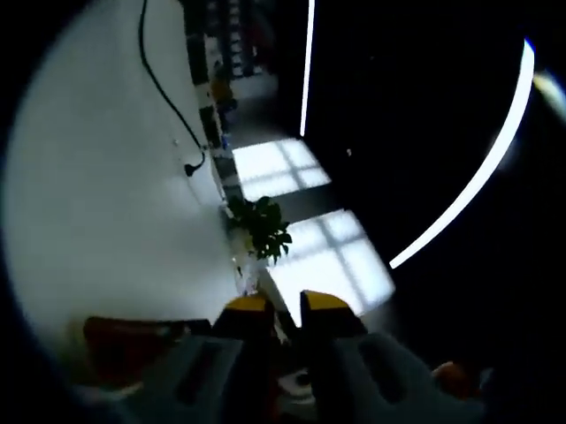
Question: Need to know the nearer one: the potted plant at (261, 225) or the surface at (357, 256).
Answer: potted plant at (261, 225)

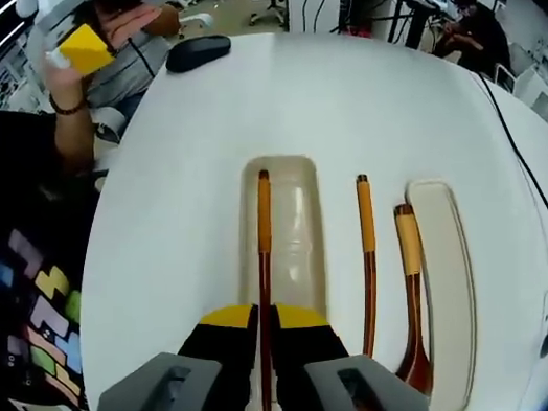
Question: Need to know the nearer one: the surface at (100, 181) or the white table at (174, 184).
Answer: white table at (174, 184)

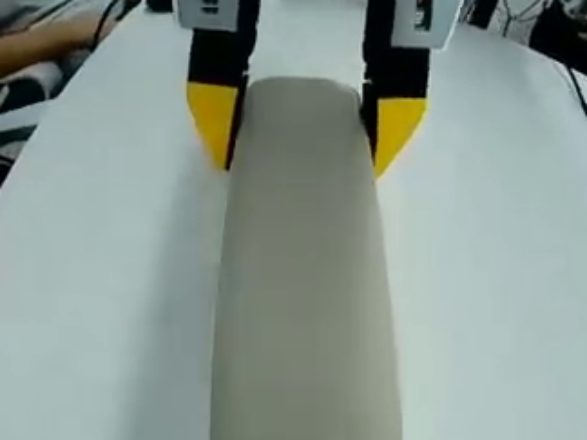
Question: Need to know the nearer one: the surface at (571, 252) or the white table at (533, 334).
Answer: white table at (533, 334)

